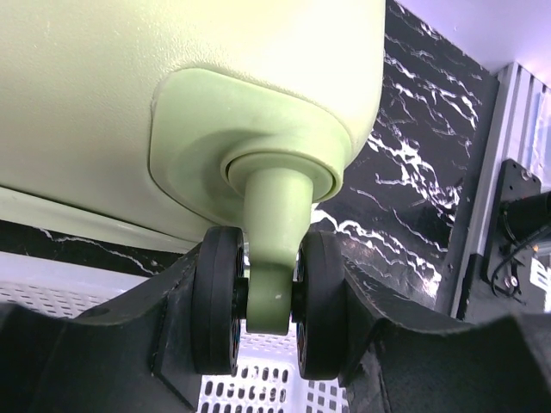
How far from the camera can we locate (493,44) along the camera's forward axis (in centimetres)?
56.3

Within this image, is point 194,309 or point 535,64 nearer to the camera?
point 194,309

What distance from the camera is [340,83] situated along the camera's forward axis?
0.12 metres

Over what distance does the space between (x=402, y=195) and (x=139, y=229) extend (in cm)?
32.5

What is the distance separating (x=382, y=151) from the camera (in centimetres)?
42.0

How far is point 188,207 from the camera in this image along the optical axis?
0.16 m

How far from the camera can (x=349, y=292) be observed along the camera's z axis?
0.09 meters

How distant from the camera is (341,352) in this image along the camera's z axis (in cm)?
5.0

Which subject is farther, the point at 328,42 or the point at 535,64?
the point at 535,64

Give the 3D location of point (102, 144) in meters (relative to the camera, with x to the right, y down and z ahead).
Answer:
(-0.066, -0.025, 0.127)

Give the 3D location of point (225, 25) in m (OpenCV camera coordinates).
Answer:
(-0.016, -0.058, 0.105)

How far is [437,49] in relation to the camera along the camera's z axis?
20.32 inches

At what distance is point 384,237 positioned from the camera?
385 millimetres

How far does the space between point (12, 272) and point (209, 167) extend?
16.4 centimetres

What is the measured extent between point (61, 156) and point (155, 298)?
3.57 inches

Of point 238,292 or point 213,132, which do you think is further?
point 213,132

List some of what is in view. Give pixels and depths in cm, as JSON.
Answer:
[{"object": "twin black caster wheels", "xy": [215, 297], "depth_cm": 8.6}]

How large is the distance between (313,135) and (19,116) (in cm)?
10.5
